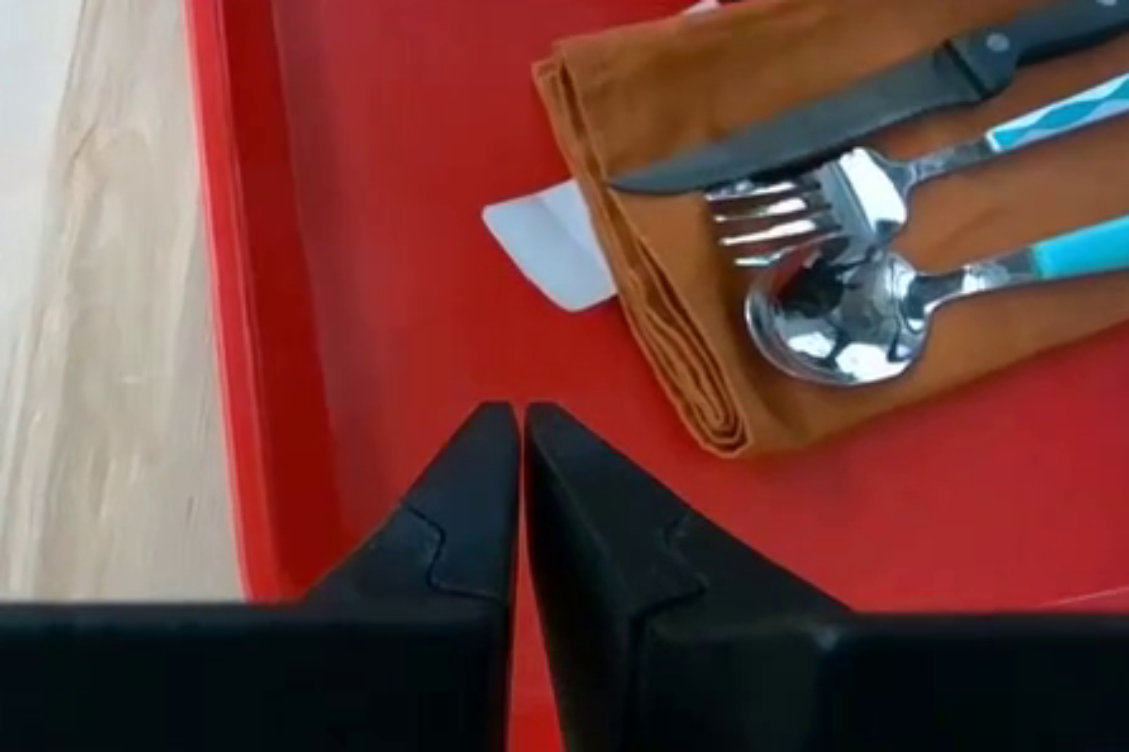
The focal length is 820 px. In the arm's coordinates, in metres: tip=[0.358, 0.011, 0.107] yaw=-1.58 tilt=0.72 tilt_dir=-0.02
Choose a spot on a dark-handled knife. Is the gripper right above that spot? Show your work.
Dark-handled knife: pixel (904, 89)
Spot straight below the gripper: (495, 530)
Error right in the picture ≈ 0.119 m
Error up in the picture ≈ 0.120 m
Picture right, in the arm's axes = (cos(yaw), sin(yaw)) = (cos(-1.58), sin(-1.58)) = (-0.009, -1.000)
Picture up, in the arm's axes = (-sin(yaw), cos(yaw)) = (1.000, -0.009)
Move = error right × picture right + error up × picture up = 0.119 × (-0.009, -1.000) + 0.120 × (1.000, -0.009) = (0.119, -0.120) m
Target = tip + move = (0.358, 0.011) + (0.119, -0.120) = (0.477, -0.109) m
Length of the move = √(0.119² + (-0.120)²) = 0.169 m
Lined up (within 0.02 m)? 0.169 ≥ 0.02, so no
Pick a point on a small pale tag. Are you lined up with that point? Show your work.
Small pale tag: pixel (553, 244)
Spot straight below the gripper: (495, 530)
Error right in the picture ≈ 0.017 m
Error up in the picture ≈ 0.075 m
Picture right, in the arm's axes = (cos(yaw), sin(yaw)) = (cos(-1.58), sin(-1.58)) = (-0.009, -1.000)
Picture up, in the arm's axes = (-sin(yaw), cos(yaw)) = (1.000, -0.009)
Move = error right × picture right + error up × picture up = 0.017 × (-0.009, -1.000) + 0.075 × (1.000, -0.009) = (0.075, -0.018) m
Target = tip + move = (0.358, 0.011) + (0.075, -0.018) = (0.433, -0.007) m
Length of the move = √(0.075² + (-0.018)²) = 0.077 m
Lined up (within 0.02 m)? 0.077 ≥ 0.02, so no
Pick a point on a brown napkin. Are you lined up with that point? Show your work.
Brown napkin: pixel (813, 411)
Spot straight below the gripper: (495, 530)
Error right in the picture ≈ 0.082 m
Error up in the picture ≈ 0.028 m
Picture right, in the arm's axes = (cos(yaw), sin(yaw)) = (cos(-1.58), sin(-1.58)) = (-0.009, -1.000)
Picture up, in the arm's axes = (-sin(yaw), cos(yaw)) = (1.000, -0.009)
Move = error right × picture right + error up × picture up = 0.082 × (-0.009, -1.000) + 0.028 × (1.000, -0.009) = (0.027, -0.082) m
Target = tip + move = (0.358, 0.011) + (0.027, -0.082) = (0.385, -0.071) m
Length of the move = √(0.027² + (-0.082)²) = 0.086 m
Lined up (within 0.02 m)? 0.086 ≥ 0.02, so no
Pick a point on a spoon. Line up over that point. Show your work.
Spoon: pixel (859, 317)
Spot straight below the gripper: (495, 530)
Error right in the picture ≈ 0.096 m
Error up in the picture ≈ 0.052 m
Picture right, in the arm's axes = (cos(yaw), sin(yaw)) = (cos(-1.58), sin(-1.58)) = (-0.009, -1.000)
Picture up, in the arm's axes = (-sin(yaw), cos(yaw)) = (1.000, -0.009)
Move = error right × picture right + error up × picture up = 0.096 × (-0.009, -1.000) + 0.052 × (1.000, -0.009) = (0.051, -0.096) m
Target = tip + move = (0.358, 0.011) + (0.051, -0.096) = (0.409, -0.085) m
Length of the move = √(0.051² + (-0.096)²) = 0.109 m
Lined up before moving (within 0.02 m)? 0.109 ≥ 0.02, so no
